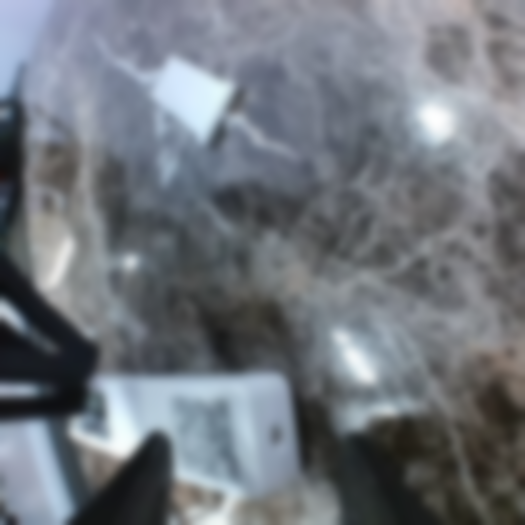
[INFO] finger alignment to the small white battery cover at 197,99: left: 0.025 m and up: 0.080 m
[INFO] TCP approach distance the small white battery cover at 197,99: 0.101 m
